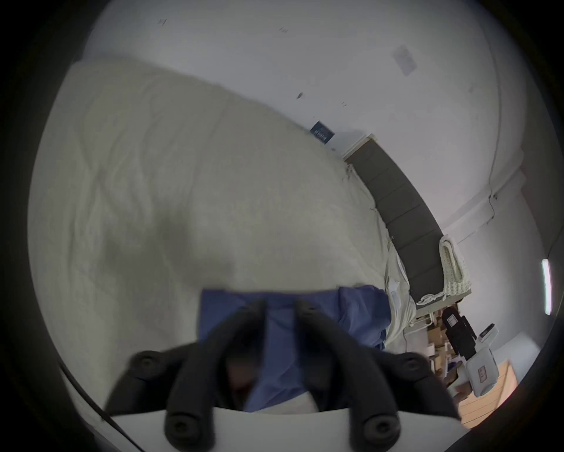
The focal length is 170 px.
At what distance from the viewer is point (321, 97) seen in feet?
2.715

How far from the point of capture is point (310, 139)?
890 millimetres

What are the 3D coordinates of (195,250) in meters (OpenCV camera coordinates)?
(-0.112, 0.031, 0.194)

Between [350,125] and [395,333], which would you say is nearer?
[395,333]

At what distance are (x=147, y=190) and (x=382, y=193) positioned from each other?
106.6 centimetres

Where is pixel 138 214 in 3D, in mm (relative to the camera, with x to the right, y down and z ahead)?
(-182, -15, 159)

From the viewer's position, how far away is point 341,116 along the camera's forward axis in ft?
3.119

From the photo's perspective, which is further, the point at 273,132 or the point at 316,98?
the point at 316,98

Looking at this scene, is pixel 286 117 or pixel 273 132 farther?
pixel 286 117

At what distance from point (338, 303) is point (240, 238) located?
0.241 m

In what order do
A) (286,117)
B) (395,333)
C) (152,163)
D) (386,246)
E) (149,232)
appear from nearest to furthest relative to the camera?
(149,232), (152,163), (395,333), (386,246), (286,117)

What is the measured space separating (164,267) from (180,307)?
48 millimetres

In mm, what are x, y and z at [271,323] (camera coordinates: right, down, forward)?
(-15, 132, 203)

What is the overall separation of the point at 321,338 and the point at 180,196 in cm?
24.4

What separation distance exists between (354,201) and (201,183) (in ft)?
2.238

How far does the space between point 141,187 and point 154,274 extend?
124 millimetres

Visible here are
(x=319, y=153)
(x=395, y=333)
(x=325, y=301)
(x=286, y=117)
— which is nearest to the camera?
(x=325, y=301)

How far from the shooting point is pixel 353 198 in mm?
743

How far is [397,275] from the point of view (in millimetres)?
644

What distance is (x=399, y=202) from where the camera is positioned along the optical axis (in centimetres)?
78.3

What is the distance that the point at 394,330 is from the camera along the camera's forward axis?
1.377ft

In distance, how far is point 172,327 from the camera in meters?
0.131

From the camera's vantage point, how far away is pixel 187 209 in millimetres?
212
